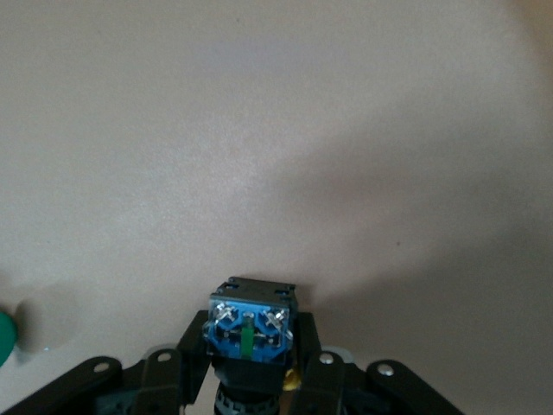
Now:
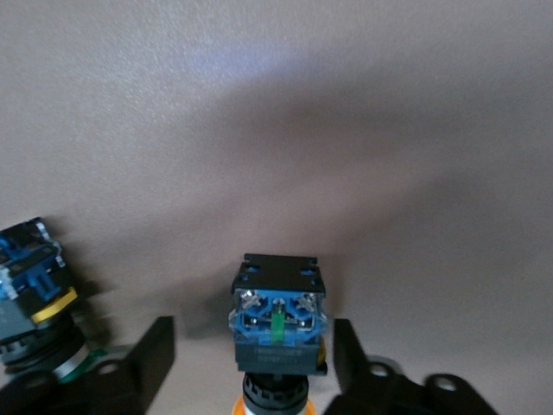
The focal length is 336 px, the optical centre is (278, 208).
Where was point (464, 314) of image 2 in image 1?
out of view
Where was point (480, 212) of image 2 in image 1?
out of view
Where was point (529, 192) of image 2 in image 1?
out of view
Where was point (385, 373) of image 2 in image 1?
on the gripper
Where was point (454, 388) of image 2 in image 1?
on the gripper
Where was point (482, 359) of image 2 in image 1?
out of view
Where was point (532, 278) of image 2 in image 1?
out of view
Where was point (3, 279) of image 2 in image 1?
out of view
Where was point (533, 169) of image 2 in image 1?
out of view
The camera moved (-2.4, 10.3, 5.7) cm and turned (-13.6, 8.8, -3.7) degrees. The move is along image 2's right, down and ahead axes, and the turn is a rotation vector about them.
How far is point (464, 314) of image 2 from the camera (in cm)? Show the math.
Match in image 1: out of view, so can't triangulate
Estimated depth ≈ 15.3 cm
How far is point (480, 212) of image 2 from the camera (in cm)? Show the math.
Match in image 1: out of view, so can't triangulate
Estimated depth ≈ 13.8 cm
